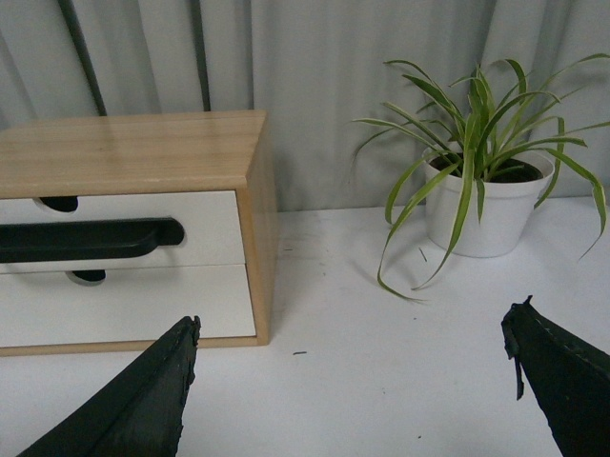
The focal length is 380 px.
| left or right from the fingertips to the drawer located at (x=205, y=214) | left |
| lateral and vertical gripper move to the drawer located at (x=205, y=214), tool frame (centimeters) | 10.0 left, then 8.9 down |
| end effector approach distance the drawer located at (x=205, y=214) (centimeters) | 23.1 |
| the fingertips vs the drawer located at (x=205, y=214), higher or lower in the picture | lower |
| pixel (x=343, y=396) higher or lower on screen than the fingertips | lower |
